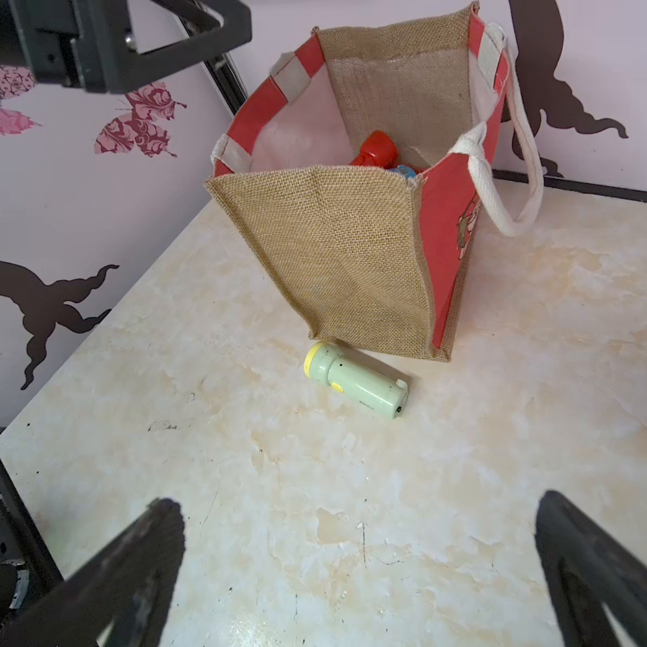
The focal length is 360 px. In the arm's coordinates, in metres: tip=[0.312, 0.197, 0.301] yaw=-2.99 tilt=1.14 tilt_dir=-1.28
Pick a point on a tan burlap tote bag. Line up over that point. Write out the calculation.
Tan burlap tote bag: at (348, 252)
Spot straight below the gripper: (453, 582)
Error right in the image ≈ -0.044 m
Error up in the image ≈ 0.214 m
Image right, in the arm's axes = (cos(yaw), sin(yaw)) = (cos(-2.99), sin(-2.99)) = (-0.989, -0.151)
Image up, in the arm's axes = (-sin(yaw), cos(yaw)) = (0.151, -0.989)
Move = error right × image right + error up × image up = -0.044 × (-0.989, -0.151) + 0.214 × (0.151, -0.989) = (0.076, -0.205) m
New position = tip + move = (0.312, 0.197) + (0.076, -0.205) = (0.388, -0.008) m
Length of the move = √(0.076² + (-0.205)²) = 0.219 m
Already lined up (within 0.02 m)? 0.219 ≥ 0.02, so no
